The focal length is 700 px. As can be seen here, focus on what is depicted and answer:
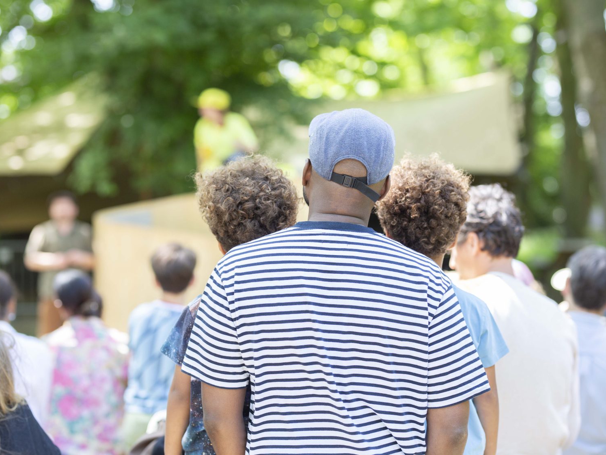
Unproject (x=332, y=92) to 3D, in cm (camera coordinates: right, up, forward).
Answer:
(75, 346, 1777)

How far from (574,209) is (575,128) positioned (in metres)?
1.69

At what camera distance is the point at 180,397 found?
2078mm

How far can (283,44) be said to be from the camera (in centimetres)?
1032

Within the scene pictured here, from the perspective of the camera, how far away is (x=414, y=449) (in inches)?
69.2

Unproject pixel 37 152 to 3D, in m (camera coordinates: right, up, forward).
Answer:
(-4.35, 1.24, 11.49)

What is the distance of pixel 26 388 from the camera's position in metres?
2.75

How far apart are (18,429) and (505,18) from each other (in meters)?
15.4

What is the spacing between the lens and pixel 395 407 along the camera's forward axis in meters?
1.73

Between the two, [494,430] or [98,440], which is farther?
[98,440]

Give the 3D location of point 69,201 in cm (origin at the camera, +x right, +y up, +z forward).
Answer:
(-240, 26, 718)

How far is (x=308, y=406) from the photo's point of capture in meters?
1.73

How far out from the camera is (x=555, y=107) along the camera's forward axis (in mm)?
20489

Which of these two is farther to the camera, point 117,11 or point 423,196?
point 117,11

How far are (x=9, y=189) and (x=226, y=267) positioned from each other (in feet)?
38.3

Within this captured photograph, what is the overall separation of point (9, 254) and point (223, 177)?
37.4 feet

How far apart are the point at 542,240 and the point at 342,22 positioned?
7.86 metres

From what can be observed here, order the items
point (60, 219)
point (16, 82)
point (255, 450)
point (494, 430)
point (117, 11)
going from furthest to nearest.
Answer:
point (16, 82) > point (117, 11) > point (60, 219) > point (494, 430) > point (255, 450)

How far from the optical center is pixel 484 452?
7.02 feet

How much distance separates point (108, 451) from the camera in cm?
374

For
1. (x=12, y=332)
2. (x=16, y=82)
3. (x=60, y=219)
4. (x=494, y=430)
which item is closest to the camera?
(x=494, y=430)

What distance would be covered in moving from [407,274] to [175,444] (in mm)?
920

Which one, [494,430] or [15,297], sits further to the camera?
[15,297]
